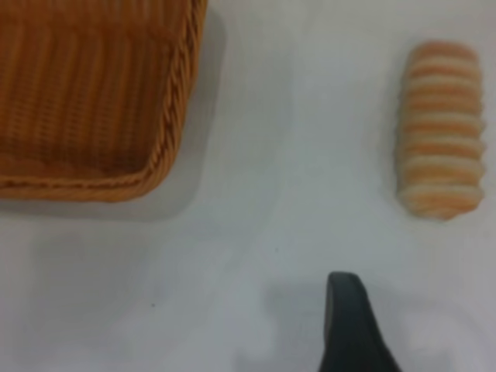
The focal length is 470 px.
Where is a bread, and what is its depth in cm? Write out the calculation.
Location: (439, 150)
Edges: (440, 42), (440, 218)
Size in pixels = 218 − 42 = 176 px
Real size ≈ 14.0 cm
Depth = focal length × real size ÷ size in pixels = 470 × 14.0 ÷ 176 = 37.4 cm
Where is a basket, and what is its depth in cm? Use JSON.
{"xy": [98, 73], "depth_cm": 39.6}
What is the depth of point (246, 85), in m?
0.40
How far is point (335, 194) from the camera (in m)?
0.38
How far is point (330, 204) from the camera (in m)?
0.38
